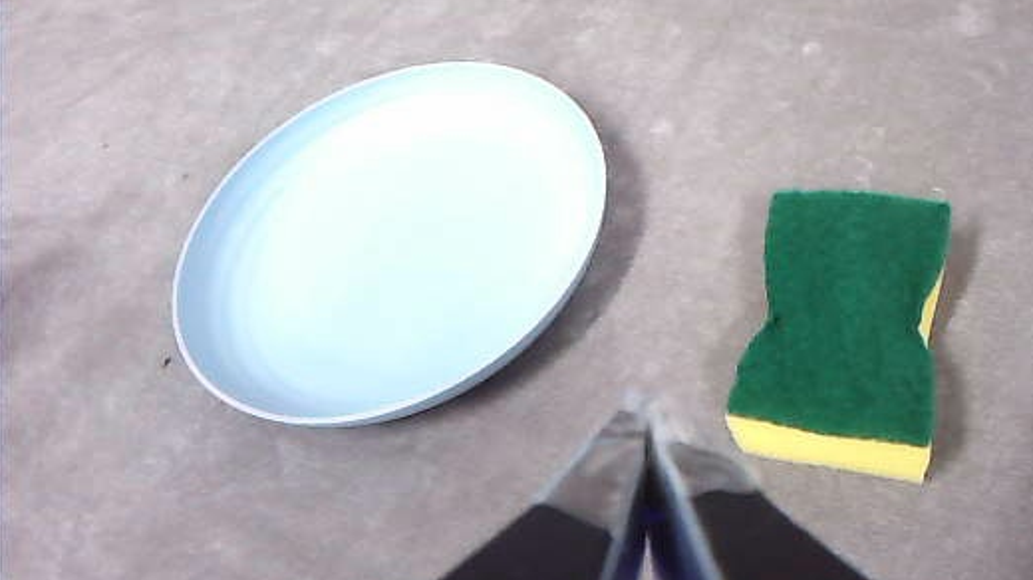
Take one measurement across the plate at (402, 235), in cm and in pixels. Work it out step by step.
Real span ≈ 19.8 cm
Edges: (190, 367), (590, 127)
Apparent span = √((590 − 190)² + (367 − 127)²) = 466 px
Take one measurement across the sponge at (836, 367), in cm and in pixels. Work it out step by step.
Real span ≈ 10.2 cm
Edges: (823, 464), (862, 193)
Apparent span = √((862 − 823)² + (464 − 193)²) = 274 px
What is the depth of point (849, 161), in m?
0.399
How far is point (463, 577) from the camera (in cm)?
8.2
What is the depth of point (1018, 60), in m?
0.413
